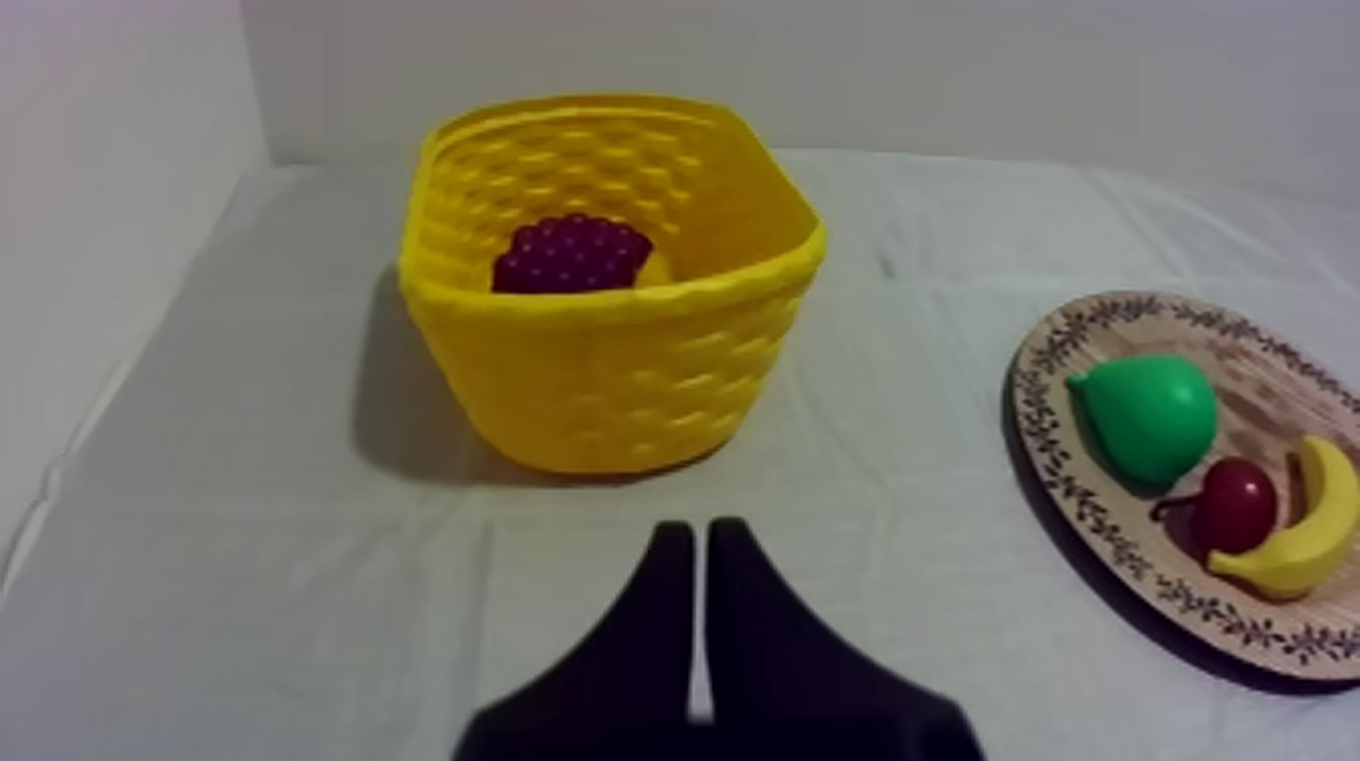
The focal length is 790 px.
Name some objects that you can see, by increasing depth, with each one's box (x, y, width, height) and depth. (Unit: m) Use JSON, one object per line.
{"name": "yellow toy banana", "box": [1208, 435, 152, 164], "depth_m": 0.296}
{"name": "red toy cherry", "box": [1160, 457, 117, 98], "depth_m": 0.318}
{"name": "yellow basket", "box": [399, 95, 427, 379], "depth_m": 0.329}
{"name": "green toy pear", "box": [1067, 354, 151, 136], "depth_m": 0.356}
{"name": "round patterned plate", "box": [1010, 291, 350, 391], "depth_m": 0.438}
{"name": "purple toy grapes", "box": [492, 213, 160, 80], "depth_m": 0.445}

